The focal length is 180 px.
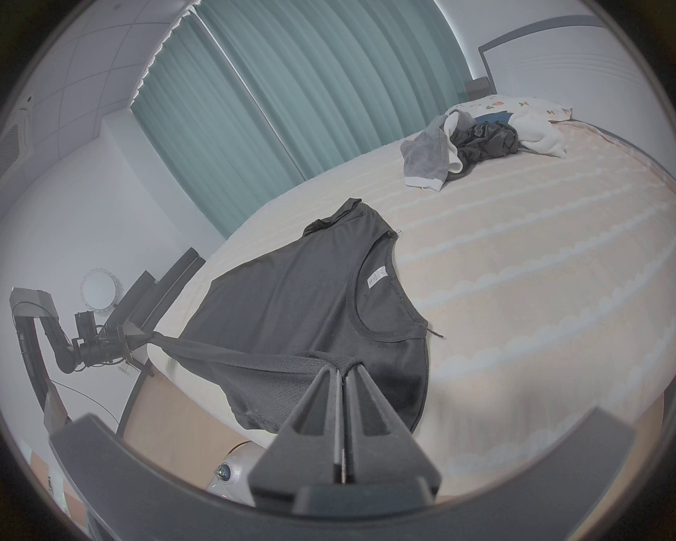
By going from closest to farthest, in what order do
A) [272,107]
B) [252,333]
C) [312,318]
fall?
[312,318]
[252,333]
[272,107]

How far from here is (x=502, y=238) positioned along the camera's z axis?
179 mm

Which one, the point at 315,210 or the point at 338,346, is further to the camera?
the point at 315,210

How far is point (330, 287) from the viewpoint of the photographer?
0.886 ft

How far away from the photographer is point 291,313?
271 millimetres

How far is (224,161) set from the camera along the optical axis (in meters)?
1.640

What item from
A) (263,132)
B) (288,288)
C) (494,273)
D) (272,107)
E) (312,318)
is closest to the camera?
(494,273)

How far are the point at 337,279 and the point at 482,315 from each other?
0.194 meters

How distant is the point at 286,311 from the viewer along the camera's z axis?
0.280 metres

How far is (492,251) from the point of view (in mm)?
178

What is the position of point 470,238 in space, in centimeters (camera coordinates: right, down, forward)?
(17.7, -4.3, 20.8)

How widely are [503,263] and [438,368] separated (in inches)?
5.37

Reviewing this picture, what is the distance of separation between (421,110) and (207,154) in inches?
86.37

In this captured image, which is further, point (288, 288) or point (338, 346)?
point (288, 288)

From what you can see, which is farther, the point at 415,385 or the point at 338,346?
the point at 338,346

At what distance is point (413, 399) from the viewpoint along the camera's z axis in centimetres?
11.7

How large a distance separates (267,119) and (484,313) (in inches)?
78.61

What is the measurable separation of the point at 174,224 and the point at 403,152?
8.745 feet

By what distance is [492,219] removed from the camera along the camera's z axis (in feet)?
0.685

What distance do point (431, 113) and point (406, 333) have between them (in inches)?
69.65

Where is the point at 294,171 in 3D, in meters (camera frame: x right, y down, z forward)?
(-0.429, -0.979, 1.652)

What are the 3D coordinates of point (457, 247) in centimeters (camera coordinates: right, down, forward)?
(15.5, -3.0, 21.0)

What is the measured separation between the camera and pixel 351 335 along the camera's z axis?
0.197m
